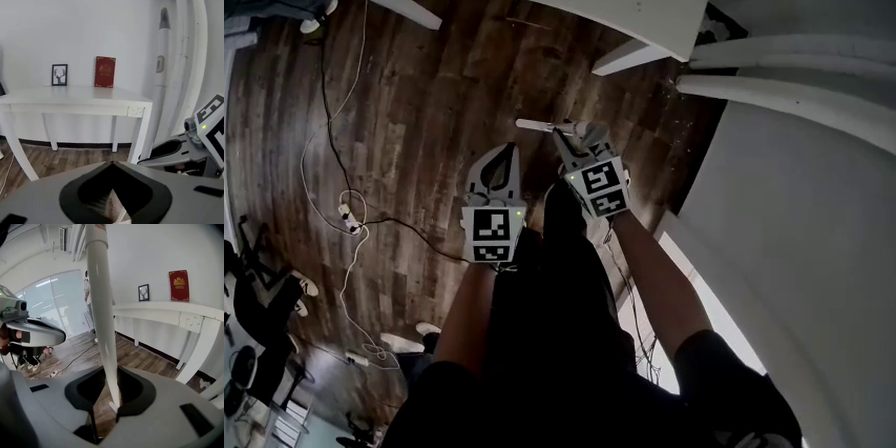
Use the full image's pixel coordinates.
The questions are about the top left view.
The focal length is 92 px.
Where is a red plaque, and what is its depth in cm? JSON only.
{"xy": [105, 71], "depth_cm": 79.4}
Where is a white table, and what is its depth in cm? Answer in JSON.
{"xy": [73, 101], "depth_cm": 31.0}
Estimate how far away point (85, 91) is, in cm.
50.7
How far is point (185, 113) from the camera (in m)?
0.523
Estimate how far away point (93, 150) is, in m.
1.105
